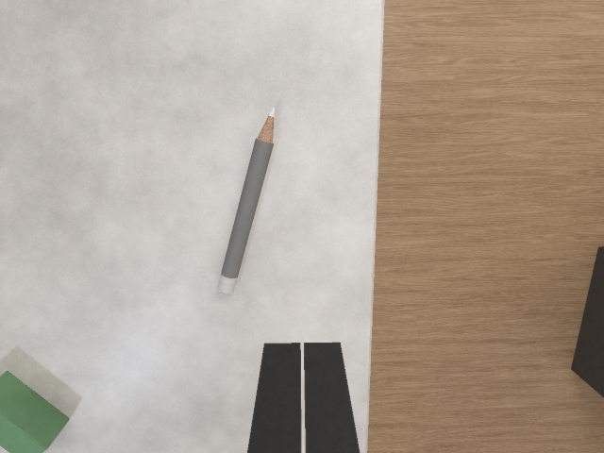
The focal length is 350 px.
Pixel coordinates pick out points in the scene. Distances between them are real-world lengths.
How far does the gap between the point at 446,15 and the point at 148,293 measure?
0.853 meters

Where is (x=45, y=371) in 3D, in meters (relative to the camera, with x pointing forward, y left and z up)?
(0.265, 0.192, -0.109)

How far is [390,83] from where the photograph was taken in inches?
32.07

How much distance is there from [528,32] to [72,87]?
0.939 meters

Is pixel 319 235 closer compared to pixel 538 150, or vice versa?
pixel 319 235

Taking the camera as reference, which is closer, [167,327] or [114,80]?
[114,80]

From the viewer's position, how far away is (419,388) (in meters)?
1.054

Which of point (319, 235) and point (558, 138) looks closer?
point (319, 235)

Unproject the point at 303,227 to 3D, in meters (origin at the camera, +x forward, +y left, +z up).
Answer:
(0.240, -0.001, -0.001)

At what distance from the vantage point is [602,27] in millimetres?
797

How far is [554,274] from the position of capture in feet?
3.163

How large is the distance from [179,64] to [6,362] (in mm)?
251

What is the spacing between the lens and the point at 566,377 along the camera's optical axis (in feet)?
3.479

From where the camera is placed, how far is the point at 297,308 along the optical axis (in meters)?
0.257

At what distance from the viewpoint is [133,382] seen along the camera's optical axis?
10.64 inches

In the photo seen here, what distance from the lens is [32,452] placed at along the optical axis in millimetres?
250

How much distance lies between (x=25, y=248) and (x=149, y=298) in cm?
8.7
